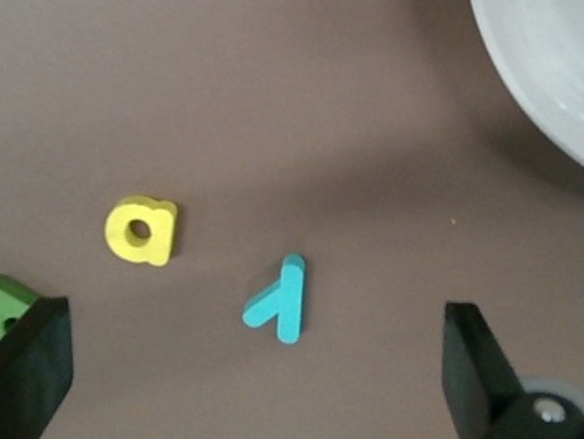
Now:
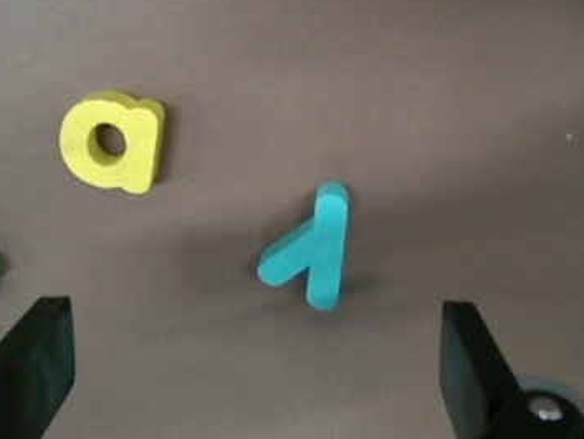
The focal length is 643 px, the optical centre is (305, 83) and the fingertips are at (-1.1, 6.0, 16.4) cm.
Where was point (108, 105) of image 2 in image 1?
[138, 207]
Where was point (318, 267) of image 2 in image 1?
[284, 313]
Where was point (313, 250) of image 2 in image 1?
[281, 302]
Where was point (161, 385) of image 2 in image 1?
[172, 401]
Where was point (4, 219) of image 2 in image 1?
[64, 283]
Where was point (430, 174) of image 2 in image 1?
[360, 247]
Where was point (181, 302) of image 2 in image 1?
[187, 340]
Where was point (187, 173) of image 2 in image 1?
[193, 251]
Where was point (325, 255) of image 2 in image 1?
[289, 305]
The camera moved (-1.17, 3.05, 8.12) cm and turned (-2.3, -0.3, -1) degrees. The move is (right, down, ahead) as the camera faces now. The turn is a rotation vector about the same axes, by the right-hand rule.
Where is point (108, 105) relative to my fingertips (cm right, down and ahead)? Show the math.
Same point in image 1: (138, 207)
Lens distortion: small
With the camera's turn undone = (138, 207) rotated by (2.3, 0.3, 1) degrees = (141, 177)
Shift in y = 177 - 105 = 72 px
Pixels from centre = 177 - 83 = 94 px
Depth = (focal length * move down - pixels from centre * move ahead) / shift = (643 * 3.05 - 94 * 8.12) / 72 = (1961.15 - 763.28) / 72 = 1197.87 / 72 = 16.6 cm
Right of the camera = (x - centre x) * depth / focal length = (108 - 305) * 16.6 / 643 = -5.1 cm
Down from the camera = (y - centre y) * depth / focal length = (105 - 83) * 16.6 / 643 = 0.6 cm
From the fingertips = (right, down, depth) - fingertips = (-5.1, 0.6, 16.6) - (-1.1, 6.0, 16.4) = (-4.0, -5.4, 0.2) cm
Would the fingertips close on that exact spot? no
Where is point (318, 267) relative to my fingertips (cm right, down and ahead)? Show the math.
Same point in image 1: (284, 313)
Lens distortion: small
With the camera's turn undone = (284, 313) rotated by (2.3, 0.3, 1) degrees = (284, 284)
Shift in x = 284 - 318 = -34 px
Pixels from centre = 284 - 305 = -21 px
Depth = (focal length * move right - pixels from centre * move ahead) / shift = (643 * (-1.17) - (-21) * 8.12) / (-34) = (-752.31 - (-170.52)) / (-34) = -581.79 / (-34) = 17.1 cm
Right of the camera = (x - centre x) * depth / focal length = (318 - 305) * 17.1 / 643 = 0.3 cm
Down from the camera = (y - centre y) * depth / focal length = (267 - 83) * 17.1 / 643 = 4.9 cm
From the fingertips = (right, down, depth) - fingertips = (0.3, 4.9, 17.1) - (-1.1, 6.0, 16.4) = (1.4, -1.1, 0.7) cm
Would the fingertips close on that exact spot? maybe
